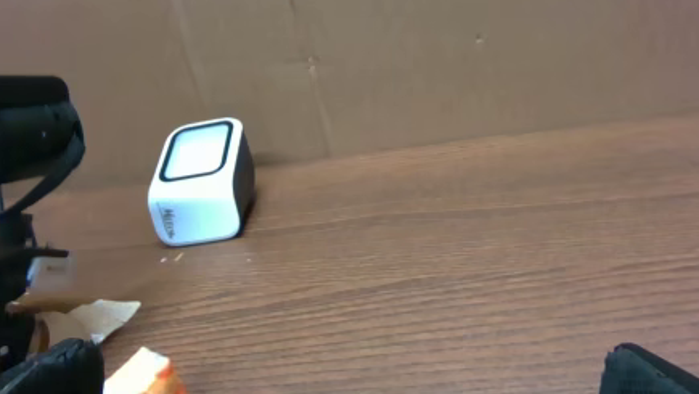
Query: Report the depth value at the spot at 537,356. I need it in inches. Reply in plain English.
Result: From where the picture was taken, the spot at 537,356 is about 12.5 inches away.
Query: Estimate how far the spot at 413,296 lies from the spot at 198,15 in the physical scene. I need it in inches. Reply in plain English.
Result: distance from the spot at 198,15 to the spot at 413,296 is roughly 16.5 inches
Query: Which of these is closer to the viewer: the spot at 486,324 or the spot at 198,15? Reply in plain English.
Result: Weighing the spot at 486,324 against the spot at 198,15 for camera distance, the nearer is the spot at 486,324.
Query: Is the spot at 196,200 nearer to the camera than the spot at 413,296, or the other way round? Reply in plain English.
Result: The nearer to the camera, of the spot at 413,296 and the spot at 196,200, is the spot at 413,296.
